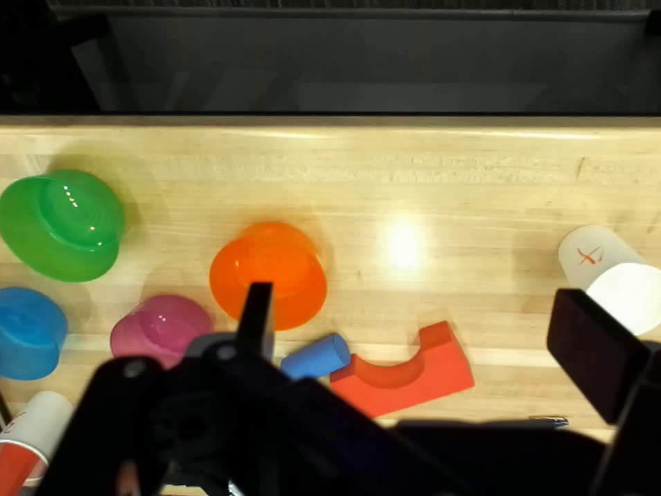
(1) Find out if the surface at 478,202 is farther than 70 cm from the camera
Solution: no
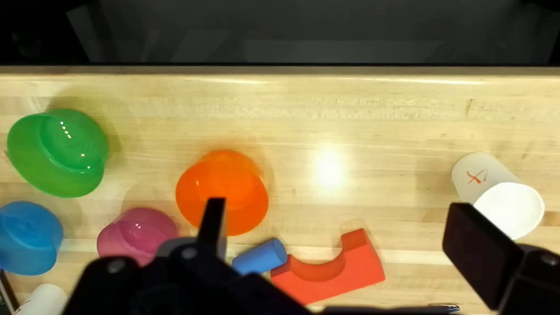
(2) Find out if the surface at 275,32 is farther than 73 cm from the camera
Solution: yes
